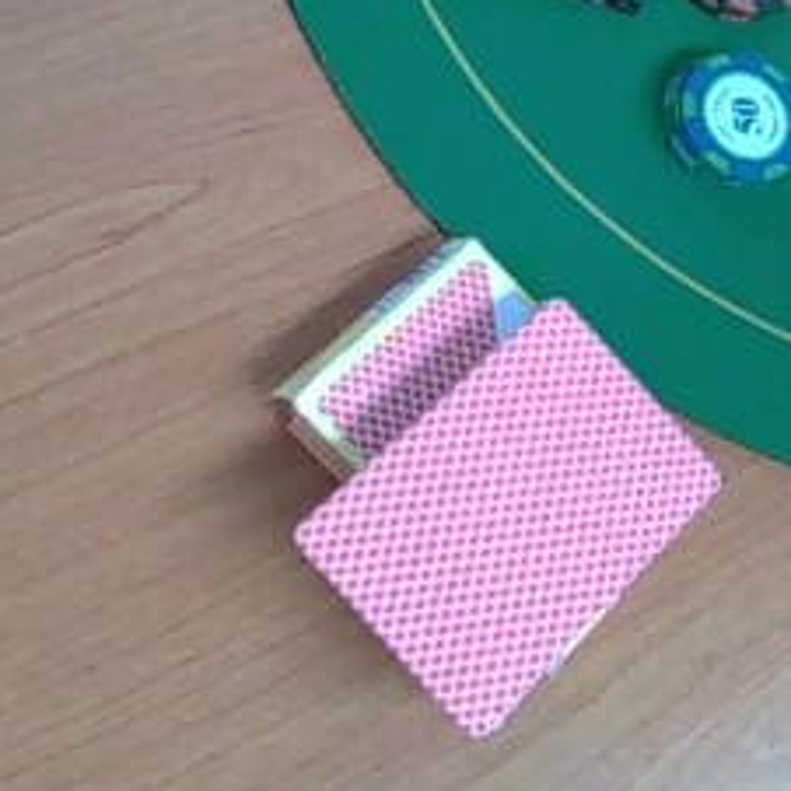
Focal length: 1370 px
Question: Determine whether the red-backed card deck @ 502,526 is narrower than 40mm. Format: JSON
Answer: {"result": false}

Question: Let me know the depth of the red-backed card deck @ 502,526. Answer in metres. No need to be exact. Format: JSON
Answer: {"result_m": 0.32}

